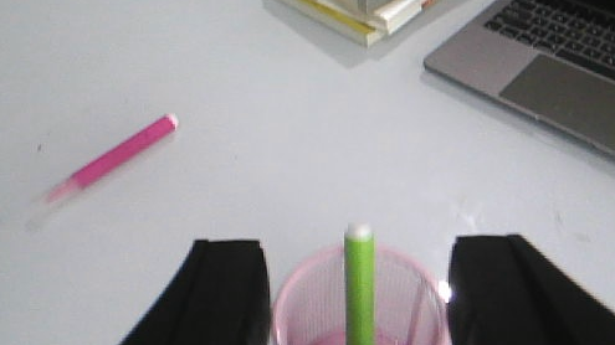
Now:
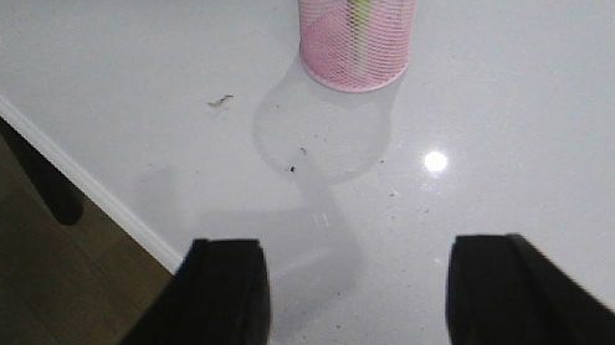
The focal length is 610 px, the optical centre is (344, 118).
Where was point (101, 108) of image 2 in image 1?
out of view
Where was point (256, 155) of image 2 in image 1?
out of view
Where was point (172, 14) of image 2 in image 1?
hidden
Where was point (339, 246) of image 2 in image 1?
out of view
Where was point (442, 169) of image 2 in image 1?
out of view
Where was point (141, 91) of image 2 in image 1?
out of view
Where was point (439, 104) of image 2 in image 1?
out of view
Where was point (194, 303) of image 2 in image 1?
on the gripper
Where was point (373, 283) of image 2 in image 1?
out of view
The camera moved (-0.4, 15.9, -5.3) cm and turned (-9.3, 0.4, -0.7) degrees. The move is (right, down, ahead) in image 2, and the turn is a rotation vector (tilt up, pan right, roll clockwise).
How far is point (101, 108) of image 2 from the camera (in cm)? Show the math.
Match in image 1: out of view, so can't triangulate
Depth ≈ 41.8 cm
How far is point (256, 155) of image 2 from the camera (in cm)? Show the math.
Match in image 1: out of view, so can't triangulate
Depth ≈ 39.8 cm
